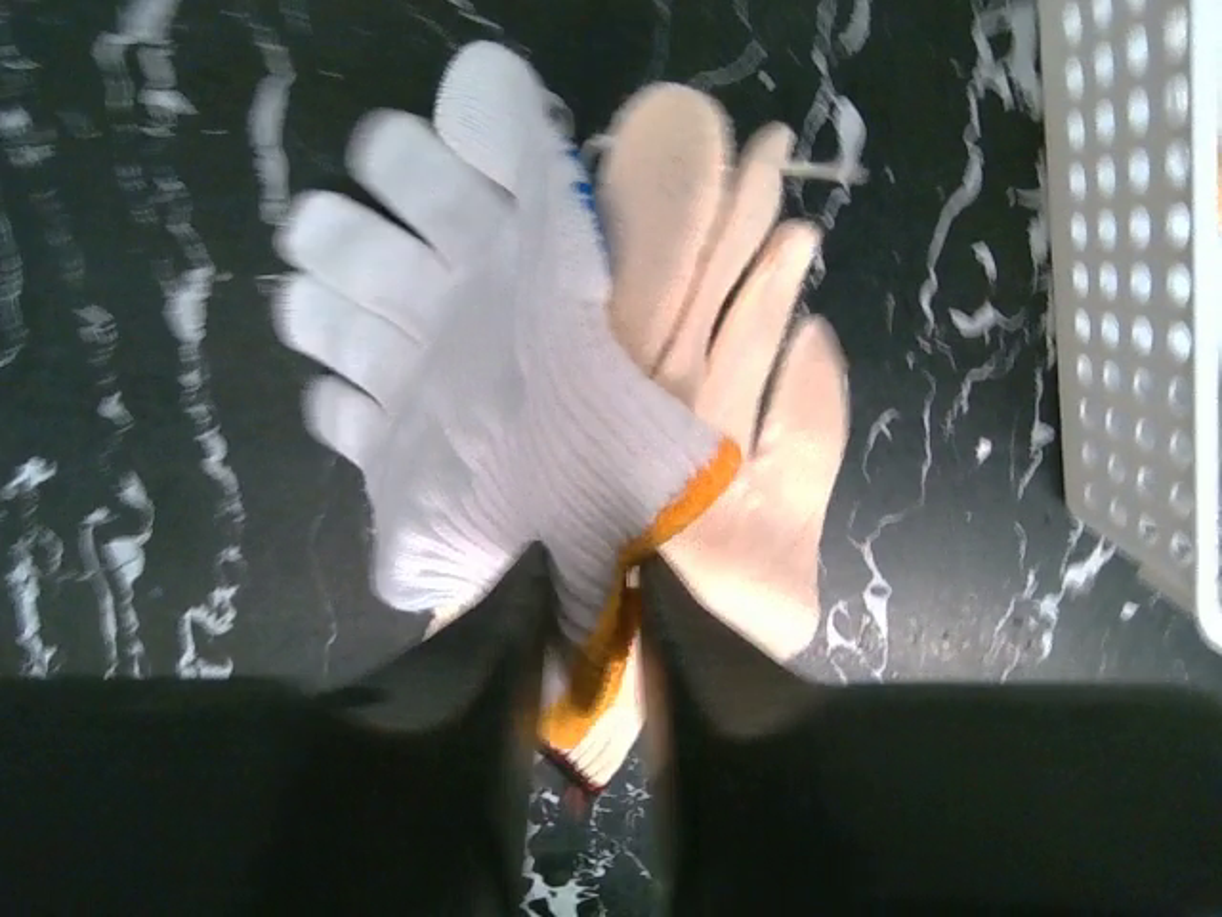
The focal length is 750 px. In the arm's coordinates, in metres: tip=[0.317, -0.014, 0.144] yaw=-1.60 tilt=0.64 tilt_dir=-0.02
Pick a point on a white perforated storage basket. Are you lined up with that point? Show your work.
White perforated storage basket: at (1131, 65)
Spot straight below the gripper: (602, 431)
Error right in the image ≈ 0.139 m
Error up in the image ≈ 0.109 m
Image right, in the arm's axes = (cos(yaw), sin(yaw)) = (cos(-1.60), sin(-1.60)) = (-0.029, -1.000)
Image up, in the arm's axes = (-sin(yaw), cos(yaw)) = (1.000, -0.029)
Move = error right × image right + error up × image up = 0.139 × (-0.029, -1.000) + 0.109 × (1.000, -0.029) = (0.105, -0.142) m
Target = tip + move = (0.317, -0.014) + (0.105, -0.142) = (0.422, -0.156) m
Distance to move = √(0.105² + (-0.142)²) = 0.177 m
Lined up (within 0.02 m)? 0.177 ≥ 0.02, so no
